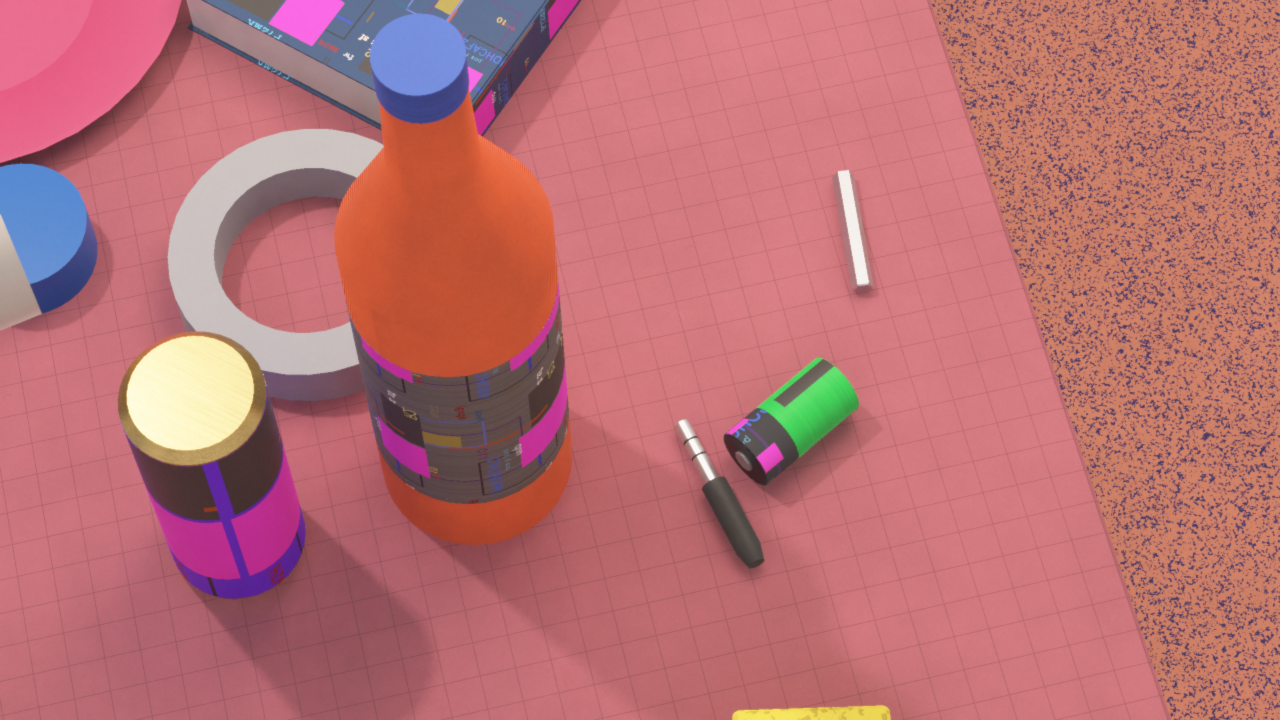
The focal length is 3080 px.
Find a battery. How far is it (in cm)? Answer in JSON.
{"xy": [791, 421], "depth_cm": 120.7}
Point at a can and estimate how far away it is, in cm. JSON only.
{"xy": [213, 463], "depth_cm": 108.9}
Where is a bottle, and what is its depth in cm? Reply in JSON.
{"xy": [454, 302], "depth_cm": 103.9}
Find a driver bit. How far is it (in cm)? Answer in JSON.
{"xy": [852, 232], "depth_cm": 126.4}
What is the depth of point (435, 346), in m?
1.058
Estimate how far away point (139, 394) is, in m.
1.095
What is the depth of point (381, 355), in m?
1.082
